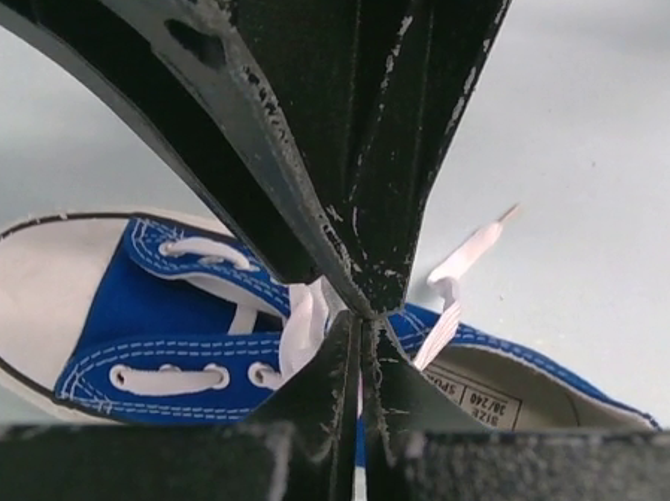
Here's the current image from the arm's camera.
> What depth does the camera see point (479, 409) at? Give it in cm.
24 centimeters
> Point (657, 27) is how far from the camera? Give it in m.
0.34 meters
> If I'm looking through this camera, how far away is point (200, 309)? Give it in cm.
22 centimeters
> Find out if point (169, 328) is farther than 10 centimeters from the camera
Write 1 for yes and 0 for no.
1
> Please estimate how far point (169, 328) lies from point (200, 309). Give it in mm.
13 millimeters
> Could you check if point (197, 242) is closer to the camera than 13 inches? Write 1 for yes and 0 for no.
1
